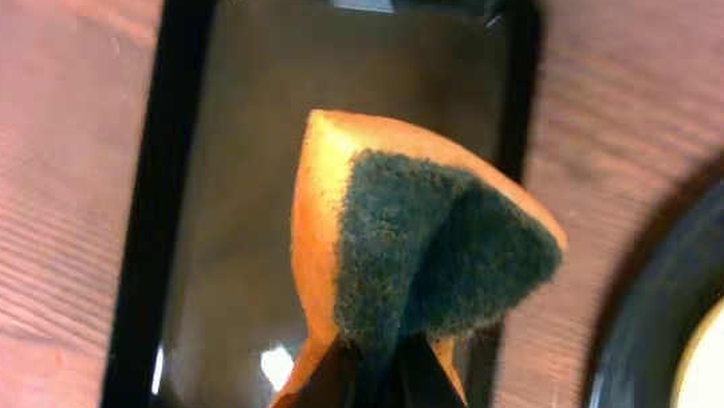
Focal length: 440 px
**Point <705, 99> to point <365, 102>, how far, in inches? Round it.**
8 inches

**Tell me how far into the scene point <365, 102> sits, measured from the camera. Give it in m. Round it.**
0.25 metres

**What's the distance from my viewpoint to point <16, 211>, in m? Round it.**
0.26 metres

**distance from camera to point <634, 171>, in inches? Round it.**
9 inches

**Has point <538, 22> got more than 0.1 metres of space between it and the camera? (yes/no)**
yes

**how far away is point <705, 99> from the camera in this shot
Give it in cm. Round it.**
23 centimetres

